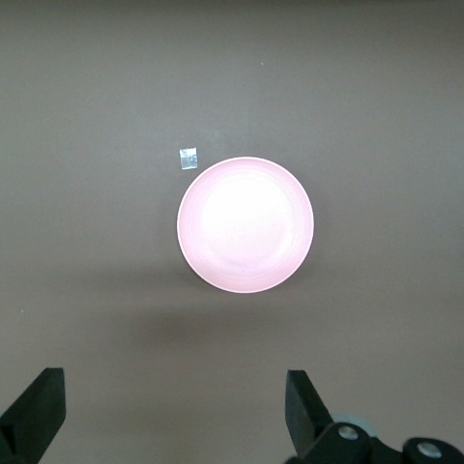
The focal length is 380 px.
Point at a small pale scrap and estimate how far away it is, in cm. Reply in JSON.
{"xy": [188, 154], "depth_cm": 55.5}
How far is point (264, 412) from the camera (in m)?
0.60
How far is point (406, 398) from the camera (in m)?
0.60
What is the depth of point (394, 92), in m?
0.55
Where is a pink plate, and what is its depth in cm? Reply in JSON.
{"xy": [246, 215], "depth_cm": 55.5}
